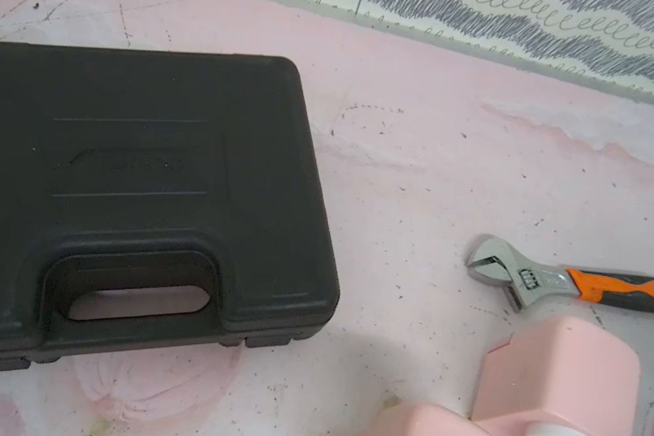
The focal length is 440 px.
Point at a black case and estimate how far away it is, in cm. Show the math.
Position in the image: (108, 169)
Edge pixels: (106, 350), (122, 50)
Span in pixels = sqrt((122 - 106)^2 + (350 - 50)^2) = 300 px
Actual span: about 18.3 cm
Distance from the camera = focal length * actual span / span in pixels = 440 * 18.3 / 300 = 26.8 cm
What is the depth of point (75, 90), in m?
0.272
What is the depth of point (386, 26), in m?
0.472
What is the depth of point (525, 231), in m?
0.375
